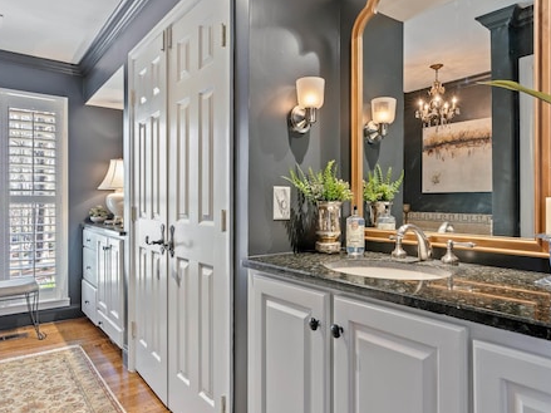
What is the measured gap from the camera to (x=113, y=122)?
4465 millimetres

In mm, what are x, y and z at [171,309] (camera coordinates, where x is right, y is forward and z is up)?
(-590, 2327, -582)

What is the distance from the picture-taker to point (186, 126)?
86.2 inches

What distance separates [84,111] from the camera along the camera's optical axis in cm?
428

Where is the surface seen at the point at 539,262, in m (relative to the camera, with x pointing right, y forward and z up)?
(0.84, 1.28, -0.18)

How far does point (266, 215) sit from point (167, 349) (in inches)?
45.8

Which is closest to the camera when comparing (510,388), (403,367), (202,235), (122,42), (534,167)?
(510,388)

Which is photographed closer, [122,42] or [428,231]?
[428,231]

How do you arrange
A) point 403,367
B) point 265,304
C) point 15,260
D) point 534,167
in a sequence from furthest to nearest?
1. point 15,260
2. point 265,304
3. point 534,167
4. point 403,367

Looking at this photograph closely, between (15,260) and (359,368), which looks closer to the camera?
(359,368)

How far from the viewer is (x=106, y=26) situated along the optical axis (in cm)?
323

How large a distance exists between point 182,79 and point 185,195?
0.63 meters

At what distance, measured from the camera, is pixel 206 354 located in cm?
200

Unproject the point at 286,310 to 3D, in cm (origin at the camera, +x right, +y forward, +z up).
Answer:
(4, 147, -37)

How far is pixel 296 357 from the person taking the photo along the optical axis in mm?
1428

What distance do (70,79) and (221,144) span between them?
3145 millimetres

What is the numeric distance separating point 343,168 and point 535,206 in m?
0.88

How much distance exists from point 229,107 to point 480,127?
3.37ft

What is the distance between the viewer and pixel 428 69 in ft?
5.52

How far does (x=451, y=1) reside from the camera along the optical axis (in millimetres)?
1593

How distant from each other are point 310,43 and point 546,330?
1.56 m

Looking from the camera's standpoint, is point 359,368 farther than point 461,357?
Yes

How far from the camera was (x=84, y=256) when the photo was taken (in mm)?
4188
